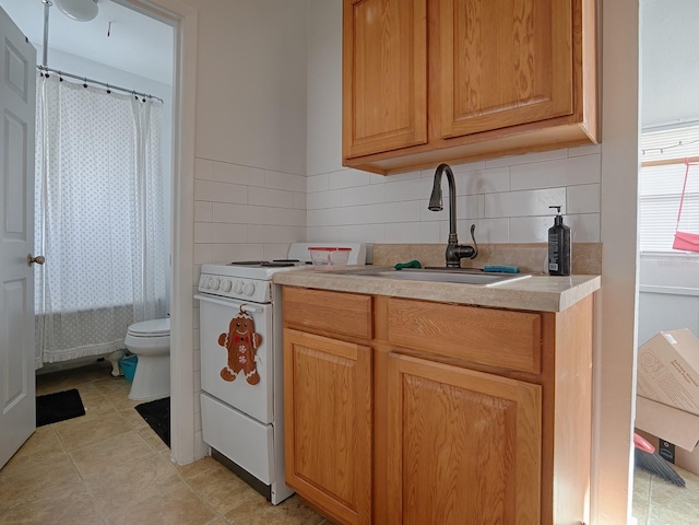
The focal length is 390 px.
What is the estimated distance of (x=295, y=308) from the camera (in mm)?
1428

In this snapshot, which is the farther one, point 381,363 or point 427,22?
point 427,22

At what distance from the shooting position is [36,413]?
232 cm

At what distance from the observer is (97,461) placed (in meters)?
1.83

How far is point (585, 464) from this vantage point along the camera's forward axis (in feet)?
4.23

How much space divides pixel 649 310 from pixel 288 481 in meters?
2.83

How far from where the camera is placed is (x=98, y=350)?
3.02 m

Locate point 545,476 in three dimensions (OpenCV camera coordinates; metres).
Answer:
(0.45, 0.49, 0.89)

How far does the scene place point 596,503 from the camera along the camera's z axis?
1.36 m

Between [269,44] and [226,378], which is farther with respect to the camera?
[269,44]

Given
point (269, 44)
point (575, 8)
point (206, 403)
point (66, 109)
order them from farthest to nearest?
point (66, 109)
point (269, 44)
point (206, 403)
point (575, 8)

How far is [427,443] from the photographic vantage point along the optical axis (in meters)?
1.07

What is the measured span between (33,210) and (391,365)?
2.11 m

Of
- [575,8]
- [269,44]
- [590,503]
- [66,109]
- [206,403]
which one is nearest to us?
[575,8]

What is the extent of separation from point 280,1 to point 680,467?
3.11 m

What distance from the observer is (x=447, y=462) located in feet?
3.38

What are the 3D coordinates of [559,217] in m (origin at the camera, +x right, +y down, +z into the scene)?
(0.71, -0.15, 1.32)

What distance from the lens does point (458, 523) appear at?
1020 millimetres

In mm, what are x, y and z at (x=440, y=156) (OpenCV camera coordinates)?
(391, -452, 1678)

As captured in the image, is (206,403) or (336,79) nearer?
(206,403)

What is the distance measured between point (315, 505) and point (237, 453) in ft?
1.34

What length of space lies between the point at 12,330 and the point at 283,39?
204cm

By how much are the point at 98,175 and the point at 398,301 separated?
288 cm
